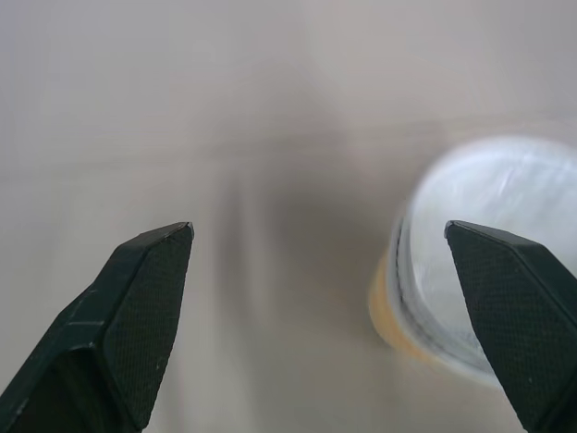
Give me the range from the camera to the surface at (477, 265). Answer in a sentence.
Judging by eye, the surface at (477, 265) is 0.087 metres from the camera.
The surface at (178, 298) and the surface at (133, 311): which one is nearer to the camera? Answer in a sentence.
Checking the surface at (178, 298) against the surface at (133, 311), the one with less depth is the surface at (133, 311).
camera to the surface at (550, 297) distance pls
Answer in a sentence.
The surface at (550, 297) appears at a camera distance of 0.062 metres.
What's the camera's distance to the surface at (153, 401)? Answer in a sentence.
The z-distance from the camera to the surface at (153, 401) is 0.073 metres.
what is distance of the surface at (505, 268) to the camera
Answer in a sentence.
The range from the camera to the surface at (505, 268) is 0.075 metres.
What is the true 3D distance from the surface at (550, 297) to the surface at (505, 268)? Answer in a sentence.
Taking depth into account, the surface at (550, 297) and the surface at (505, 268) are 0.014 metres apart.
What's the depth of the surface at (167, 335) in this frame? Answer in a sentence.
The z-distance from the camera to the surface at (167, 335) is 0.081 metres.
